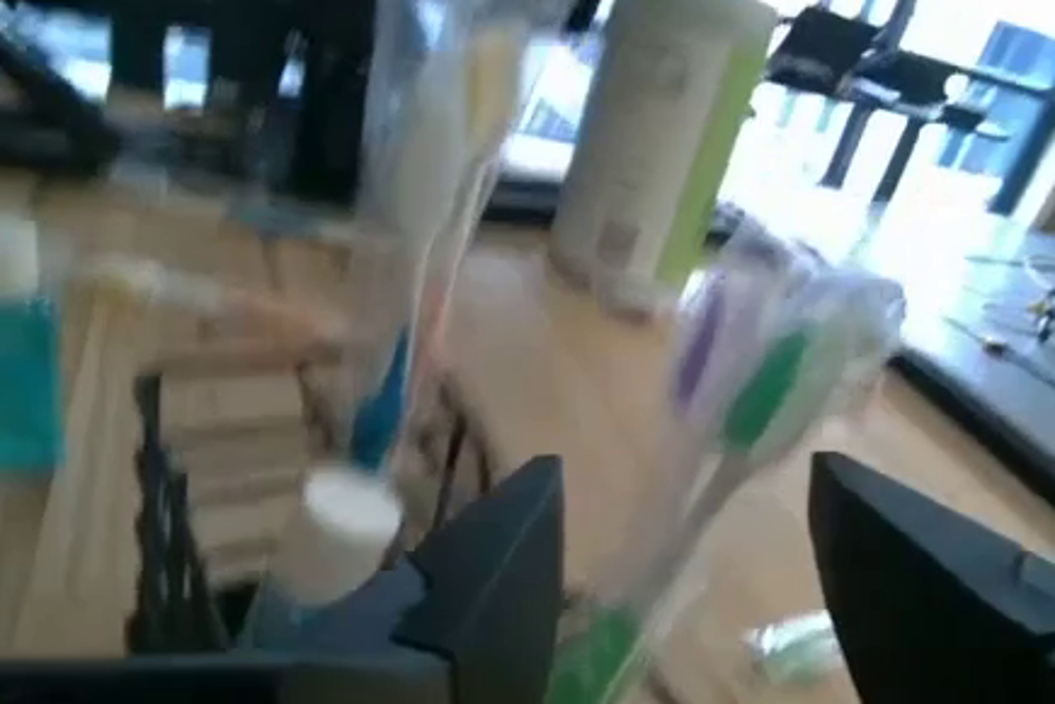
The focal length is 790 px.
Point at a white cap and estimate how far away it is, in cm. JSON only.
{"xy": [343, 530], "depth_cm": 16.6}
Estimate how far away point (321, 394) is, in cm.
36.5
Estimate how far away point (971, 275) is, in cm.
385.5
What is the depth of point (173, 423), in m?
0.32
